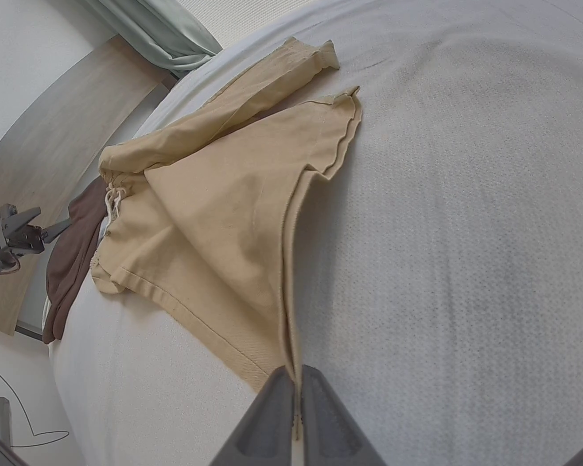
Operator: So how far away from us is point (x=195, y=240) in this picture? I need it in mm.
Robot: 125
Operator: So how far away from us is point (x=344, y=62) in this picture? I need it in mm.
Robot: 204
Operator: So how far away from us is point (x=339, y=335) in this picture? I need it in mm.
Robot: 88
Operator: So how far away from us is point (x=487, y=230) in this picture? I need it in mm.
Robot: 74
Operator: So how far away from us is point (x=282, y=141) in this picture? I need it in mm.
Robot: 157
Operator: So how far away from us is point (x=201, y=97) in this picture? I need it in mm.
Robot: 483
